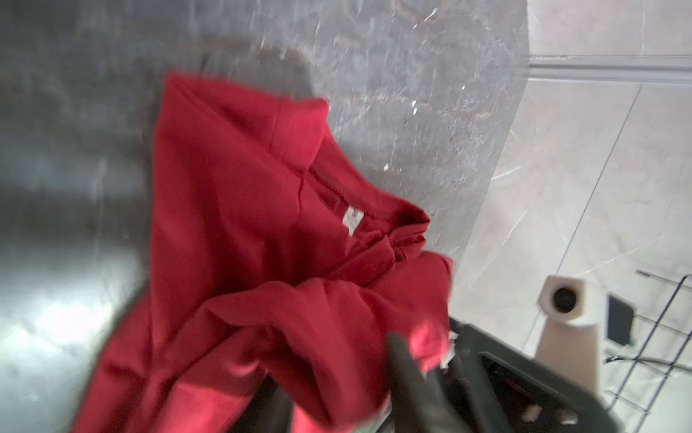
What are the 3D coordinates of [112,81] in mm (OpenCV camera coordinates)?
(-66, -36, 69)

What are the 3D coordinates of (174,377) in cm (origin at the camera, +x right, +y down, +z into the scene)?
(-6.4, 5.5, 9.3)

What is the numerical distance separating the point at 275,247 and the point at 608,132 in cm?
68.6

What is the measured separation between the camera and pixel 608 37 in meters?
0.42

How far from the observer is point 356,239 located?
160mm

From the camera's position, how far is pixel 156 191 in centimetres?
8.3

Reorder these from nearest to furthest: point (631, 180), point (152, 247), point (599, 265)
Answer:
point (152, 247) < point (631, 180) < point (599, 265)

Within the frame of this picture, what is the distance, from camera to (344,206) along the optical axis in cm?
15.6

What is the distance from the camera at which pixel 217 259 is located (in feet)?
0.33

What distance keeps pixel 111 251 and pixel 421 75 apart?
212 mm

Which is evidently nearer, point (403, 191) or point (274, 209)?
point (274, 209)

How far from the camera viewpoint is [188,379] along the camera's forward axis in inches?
3.42

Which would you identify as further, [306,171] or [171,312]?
[306,171]

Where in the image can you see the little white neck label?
[352, 221]

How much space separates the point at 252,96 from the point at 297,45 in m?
0.03

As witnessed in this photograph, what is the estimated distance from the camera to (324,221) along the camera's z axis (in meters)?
0.13

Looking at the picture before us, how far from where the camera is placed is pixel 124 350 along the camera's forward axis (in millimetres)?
91

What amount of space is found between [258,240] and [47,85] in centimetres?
7.3
